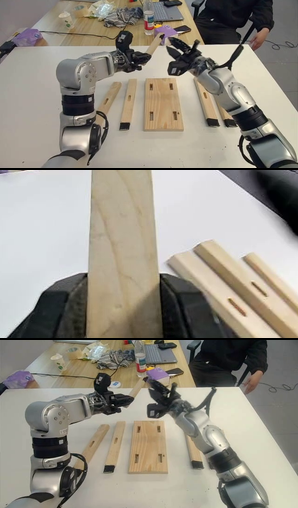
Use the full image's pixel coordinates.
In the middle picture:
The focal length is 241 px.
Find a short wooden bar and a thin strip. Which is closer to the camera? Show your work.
Short wooden bar: pixel (123, 248), depth ~ 9.6 cm
Thin strip: pixel (274, 283), depth ~ 40.0 cm
Compare the depths: 9.6 < 40.0
Closer to the camera: short wooden bar
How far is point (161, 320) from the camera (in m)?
0.09
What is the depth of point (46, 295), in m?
0.07
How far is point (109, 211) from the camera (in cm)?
10.1
